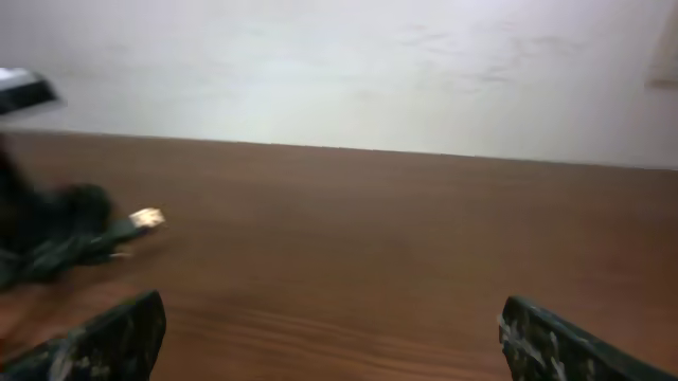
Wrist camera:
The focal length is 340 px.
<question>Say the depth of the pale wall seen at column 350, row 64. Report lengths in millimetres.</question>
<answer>565 millimetres.</answer>
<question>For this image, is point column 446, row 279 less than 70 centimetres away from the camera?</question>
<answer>Yes.</answer>
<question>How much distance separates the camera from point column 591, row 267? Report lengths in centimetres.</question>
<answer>35.5 centimetres.</answer>
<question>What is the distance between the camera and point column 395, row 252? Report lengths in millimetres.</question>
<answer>382 millimetres.</answer>
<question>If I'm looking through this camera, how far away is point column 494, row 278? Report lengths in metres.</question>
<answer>0.343 metres.</answer>
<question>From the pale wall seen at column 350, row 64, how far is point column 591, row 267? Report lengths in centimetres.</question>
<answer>43.1 centimetres.</answer>
